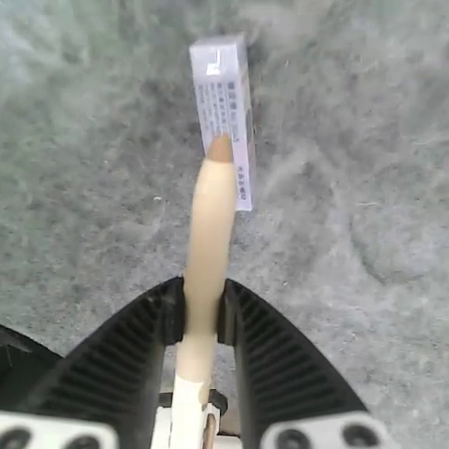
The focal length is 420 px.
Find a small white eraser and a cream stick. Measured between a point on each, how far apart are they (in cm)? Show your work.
Small white eraser: at (219, 58), depth ≈ 13.3 cm
Cream stick: at (213, 210), depth ≈ 11.4 cm
Offset across the image ≈ 4.8 cm
Depth offset = 13.3 - 11.4 = 1.9 cm
Distance = √(offset across the image² + depth offset²) = √(4.8² + 1.9²) = 5.2 cm
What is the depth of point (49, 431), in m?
0.072
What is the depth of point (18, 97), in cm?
15.7
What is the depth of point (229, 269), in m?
0.205
